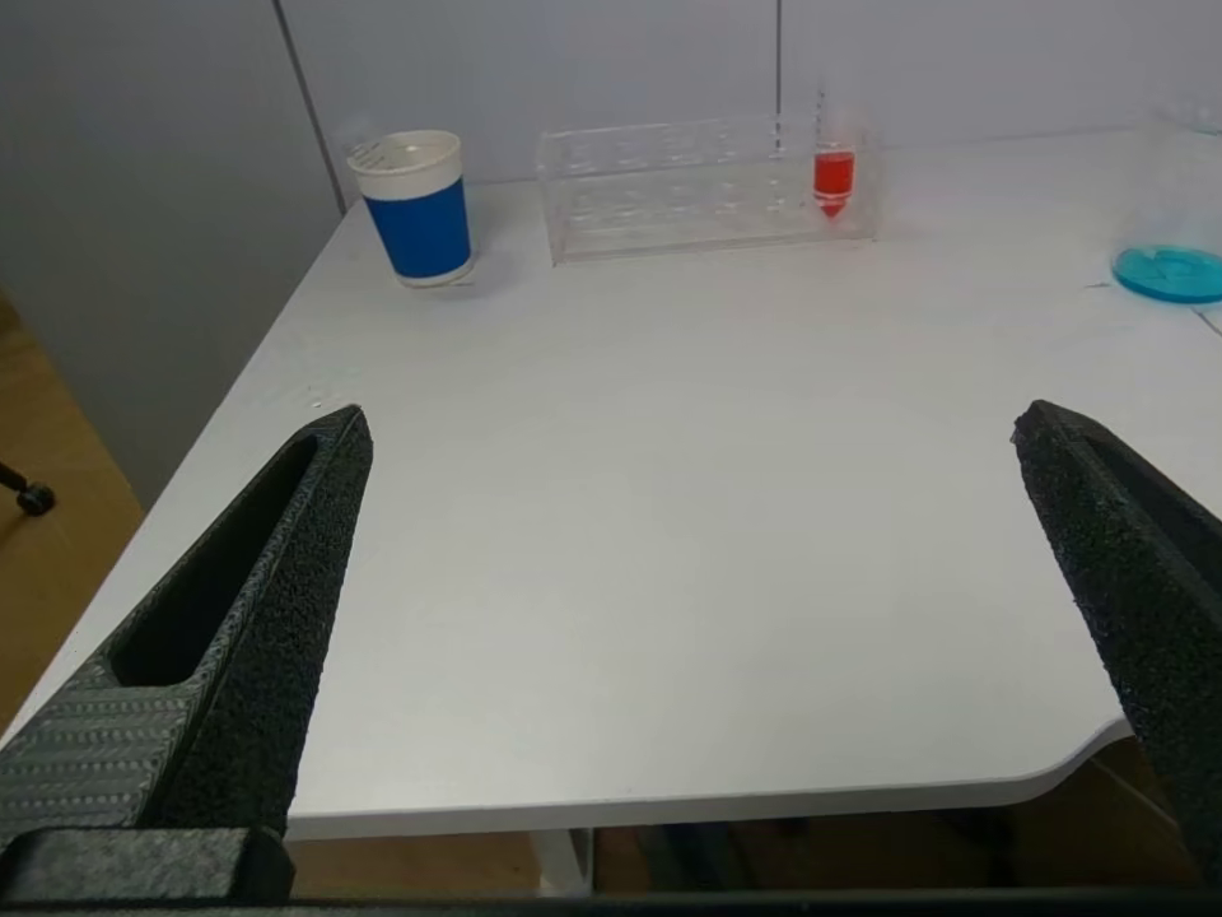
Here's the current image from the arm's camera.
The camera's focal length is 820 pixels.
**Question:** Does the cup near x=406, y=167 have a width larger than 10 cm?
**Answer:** no

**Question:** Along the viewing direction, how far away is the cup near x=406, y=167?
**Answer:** ~55.0 cm

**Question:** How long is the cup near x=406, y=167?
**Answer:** ~11.4 cm

